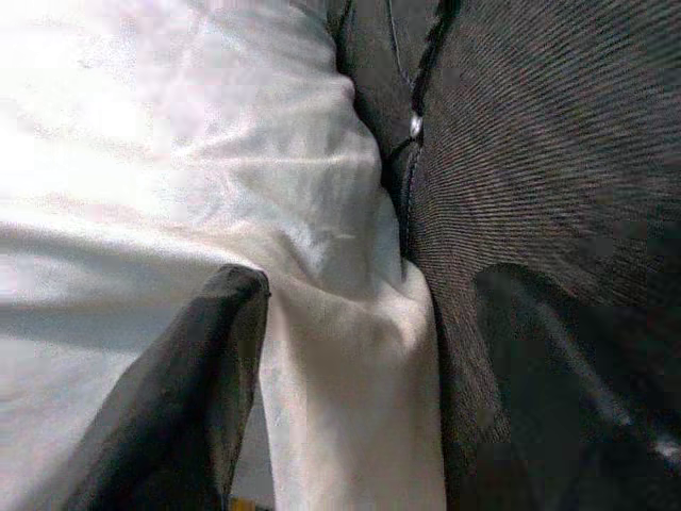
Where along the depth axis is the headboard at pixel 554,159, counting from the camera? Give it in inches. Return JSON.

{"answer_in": 4.2}

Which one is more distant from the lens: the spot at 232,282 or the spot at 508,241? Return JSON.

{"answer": "spot at 508,241"}

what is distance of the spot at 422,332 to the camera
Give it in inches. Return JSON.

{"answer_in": 6.7}

